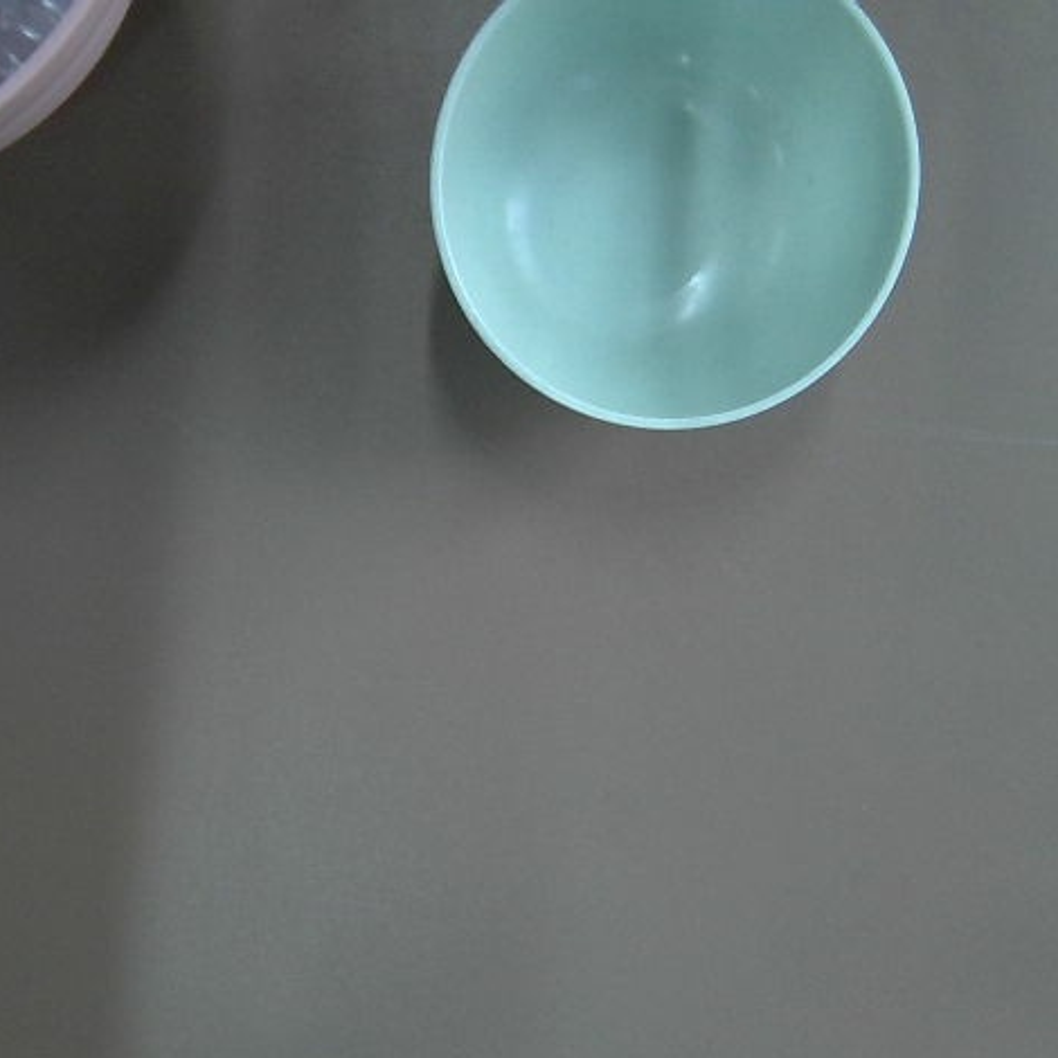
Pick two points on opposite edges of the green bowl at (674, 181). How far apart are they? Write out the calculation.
Real span: about 13.6 cm
Edges: (433, 213), (915, 213)
Apparent span = 915 - 433 = 482 px
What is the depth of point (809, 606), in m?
0.362
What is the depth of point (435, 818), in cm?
36.7
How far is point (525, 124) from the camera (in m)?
0.320
